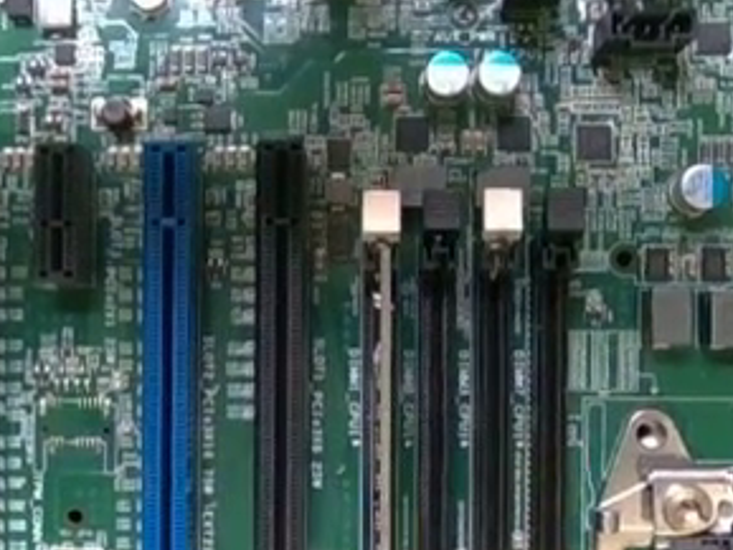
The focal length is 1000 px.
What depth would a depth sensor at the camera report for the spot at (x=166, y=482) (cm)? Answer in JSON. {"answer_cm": 17.8}
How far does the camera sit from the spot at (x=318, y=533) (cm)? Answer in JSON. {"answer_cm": 18.5}
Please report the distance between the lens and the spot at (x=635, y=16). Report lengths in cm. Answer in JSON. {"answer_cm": 18.1}
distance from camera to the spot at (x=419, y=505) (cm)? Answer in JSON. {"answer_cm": 18.3}
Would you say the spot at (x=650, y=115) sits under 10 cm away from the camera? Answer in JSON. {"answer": false}
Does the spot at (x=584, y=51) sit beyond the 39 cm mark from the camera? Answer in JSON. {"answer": false}
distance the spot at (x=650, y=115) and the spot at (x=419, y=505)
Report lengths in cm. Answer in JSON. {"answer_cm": 8.4}
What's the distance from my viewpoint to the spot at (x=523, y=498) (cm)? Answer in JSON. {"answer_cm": 18.4}
